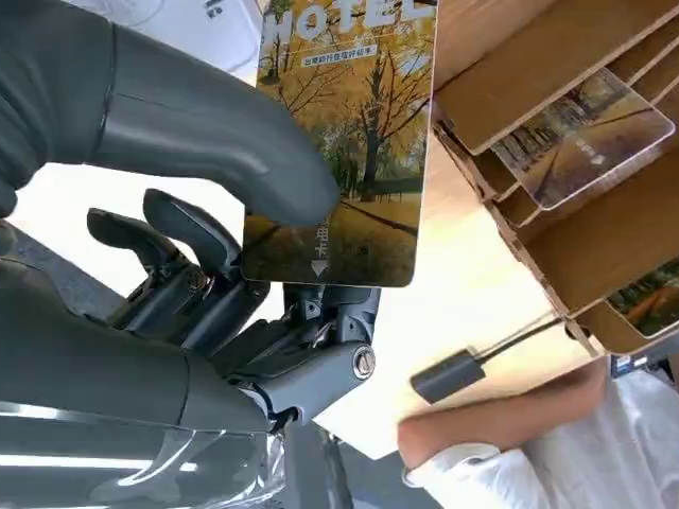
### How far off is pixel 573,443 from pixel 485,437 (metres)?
Roughly 0.113 m.

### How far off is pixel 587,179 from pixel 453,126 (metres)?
Roughly 0.063 m.

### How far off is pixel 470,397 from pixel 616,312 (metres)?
Roughly 0.372 m.

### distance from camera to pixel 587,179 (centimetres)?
Roughly 18.1 cm.

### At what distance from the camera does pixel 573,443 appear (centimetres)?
Roughly 56.2 cm.

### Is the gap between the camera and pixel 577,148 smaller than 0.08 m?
No.

